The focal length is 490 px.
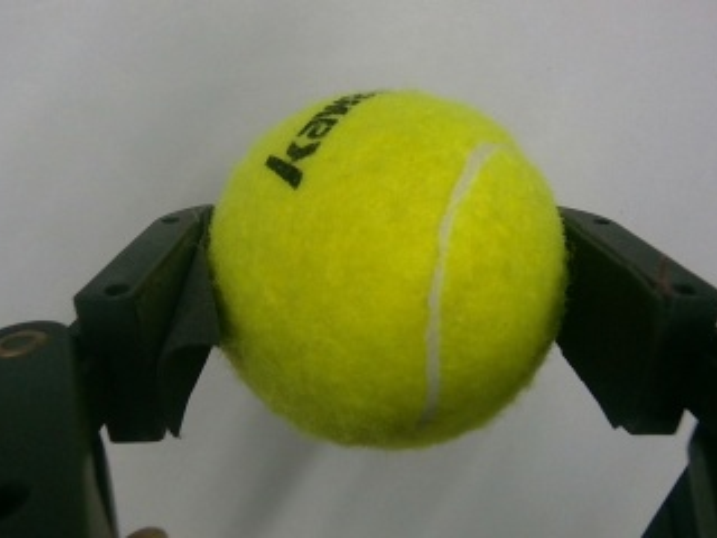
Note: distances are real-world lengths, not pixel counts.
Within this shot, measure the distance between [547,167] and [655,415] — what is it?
0.346ft

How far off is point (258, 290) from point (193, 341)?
1.4 cm

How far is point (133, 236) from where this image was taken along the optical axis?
154mm

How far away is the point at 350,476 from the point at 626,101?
159 millimetres

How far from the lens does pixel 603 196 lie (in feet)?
0.549

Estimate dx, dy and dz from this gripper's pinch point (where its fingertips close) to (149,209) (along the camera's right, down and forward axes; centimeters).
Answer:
(-7.2, -1.4, 4.7)

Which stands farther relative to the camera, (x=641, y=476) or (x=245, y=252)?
(x=641, y=476)

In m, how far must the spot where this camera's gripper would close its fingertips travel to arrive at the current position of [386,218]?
0.042

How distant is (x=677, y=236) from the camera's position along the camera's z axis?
0.558ft

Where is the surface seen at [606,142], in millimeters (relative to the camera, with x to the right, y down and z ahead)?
(85, -44, 167)

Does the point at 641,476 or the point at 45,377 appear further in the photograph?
the point at 641,476

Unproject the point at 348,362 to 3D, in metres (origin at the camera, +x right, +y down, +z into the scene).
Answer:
(-0.001, 0.013, 0.068)

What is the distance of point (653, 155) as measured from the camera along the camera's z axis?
16.8cm

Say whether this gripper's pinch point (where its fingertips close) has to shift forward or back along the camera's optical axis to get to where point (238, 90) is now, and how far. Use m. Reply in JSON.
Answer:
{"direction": "forward", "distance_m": 0.048}

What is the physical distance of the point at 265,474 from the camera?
16.1 centimetres

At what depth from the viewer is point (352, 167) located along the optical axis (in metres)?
0.069

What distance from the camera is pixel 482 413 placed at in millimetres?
78

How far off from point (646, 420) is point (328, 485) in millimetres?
112

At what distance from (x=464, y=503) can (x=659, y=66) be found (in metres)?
0.166

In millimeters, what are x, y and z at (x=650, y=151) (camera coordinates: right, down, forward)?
(102, -41, 168)

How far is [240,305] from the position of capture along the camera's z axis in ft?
0.245

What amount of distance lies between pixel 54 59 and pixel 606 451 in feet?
0.736

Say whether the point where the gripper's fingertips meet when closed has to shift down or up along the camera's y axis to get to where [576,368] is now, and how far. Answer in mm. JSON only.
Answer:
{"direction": "down", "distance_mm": 24}

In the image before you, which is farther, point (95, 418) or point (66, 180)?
point (66, 180)

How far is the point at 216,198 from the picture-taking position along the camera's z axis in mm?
156
